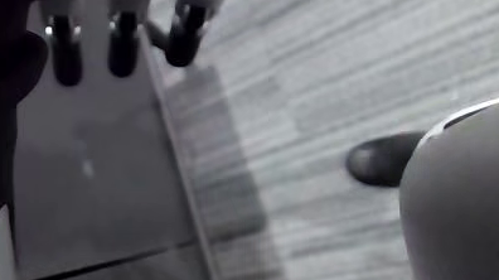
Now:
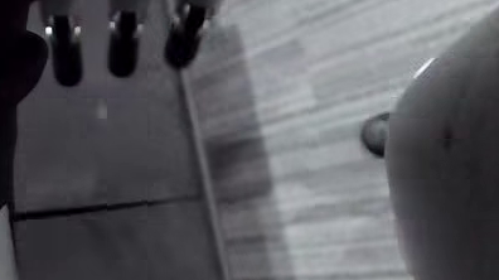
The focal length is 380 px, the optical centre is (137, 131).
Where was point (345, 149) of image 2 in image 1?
[333, 180]
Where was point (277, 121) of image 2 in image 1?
[264, 156]
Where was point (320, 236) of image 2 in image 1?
[319, 269]
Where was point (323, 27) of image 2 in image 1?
[298, 62]
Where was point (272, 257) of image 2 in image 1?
out of view
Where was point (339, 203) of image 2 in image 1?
[334, 234]
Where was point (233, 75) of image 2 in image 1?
[215, 113]
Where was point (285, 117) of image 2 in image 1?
[270, 151]
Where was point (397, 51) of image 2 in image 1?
[371, 81]
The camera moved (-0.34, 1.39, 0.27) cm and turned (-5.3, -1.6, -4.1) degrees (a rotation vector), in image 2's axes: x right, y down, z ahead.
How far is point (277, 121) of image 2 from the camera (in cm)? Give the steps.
Match in image 1: (264, 156)
Lens distortion: small
With the camera's turn undone = (264, 156) rotated by (5.3, 1.6, 4.1) degrees = (275, 130)
Shift in y = 130 − 121 = 9 px, too small to triangulate
Estimated depth ≈ 61.9 cm
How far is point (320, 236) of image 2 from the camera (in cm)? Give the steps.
Match in image 1: (319, 269)
Lens distortion: small
With the camera's turn undone = (319, 269) rotated by (5.3, 1.6, 4.1) degrees = (317, 245)
Shift in y = 245 − 236 = 9 px, too small to triangulate
Estimated depth ≈ 56.6 cm
